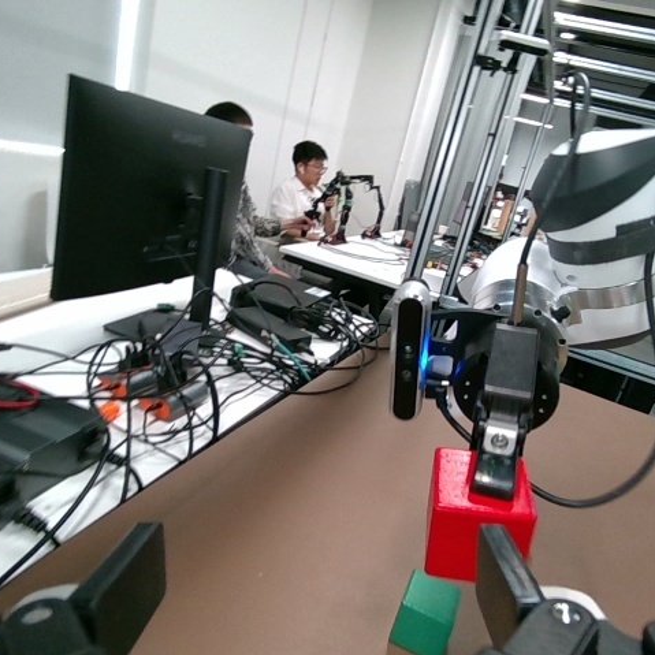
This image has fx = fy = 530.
Query: From this vantage point, how far off is the green block?
Result: 467 mm
Query: need to line up on the green block, how much each way
Result: 71 mm to the right, then 212 mm down
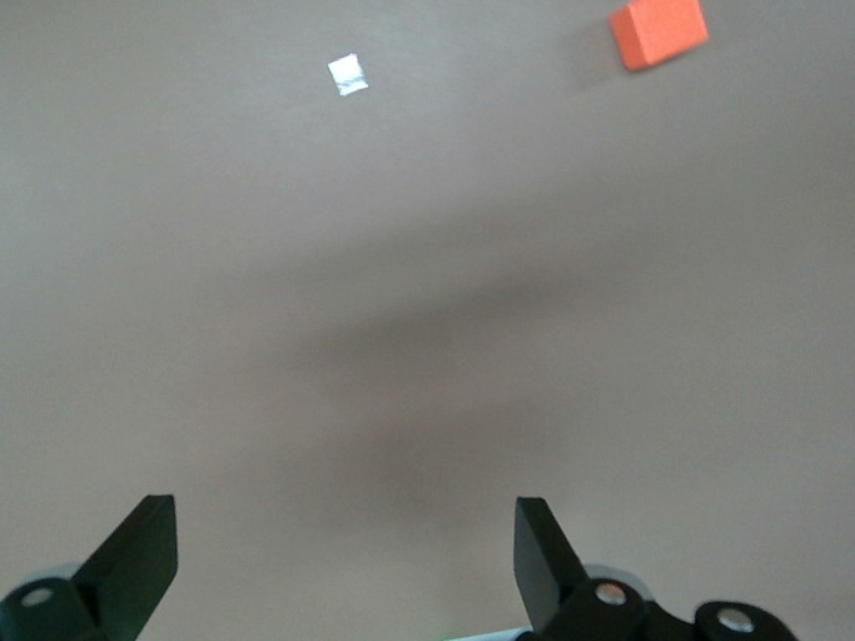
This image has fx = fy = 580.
Query: From this vantage point, how far off is the small white scrap @ <346, 74>?
Result: 514 mm
Query: need to line up on the small white scrap @ <346, 74>, how much each way
Result: 24 mm to the left, then 224 mm up
